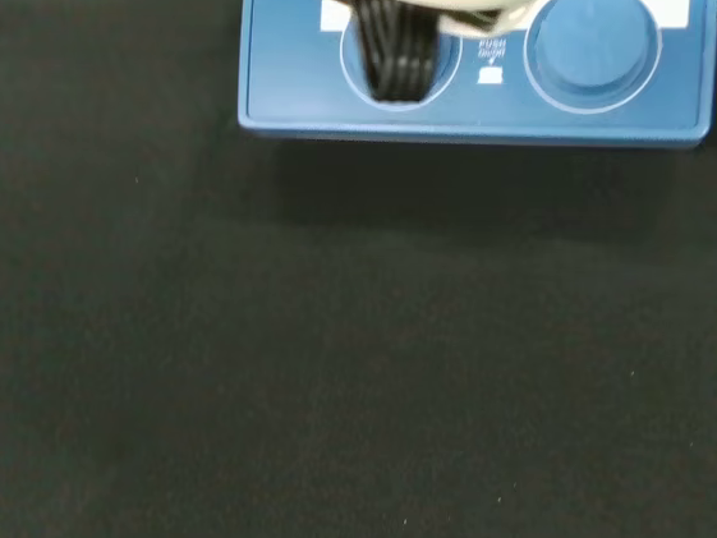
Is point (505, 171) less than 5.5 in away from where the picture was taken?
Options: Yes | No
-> No
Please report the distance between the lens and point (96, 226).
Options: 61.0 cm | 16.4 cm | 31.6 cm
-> 31.6 cm
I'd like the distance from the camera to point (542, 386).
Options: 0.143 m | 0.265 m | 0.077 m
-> 0.265 m
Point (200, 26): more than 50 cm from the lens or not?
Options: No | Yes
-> No
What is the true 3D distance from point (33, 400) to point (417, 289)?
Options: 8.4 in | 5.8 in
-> 5.8 in
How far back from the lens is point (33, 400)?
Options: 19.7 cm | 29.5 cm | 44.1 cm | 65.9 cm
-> 29.5 cm
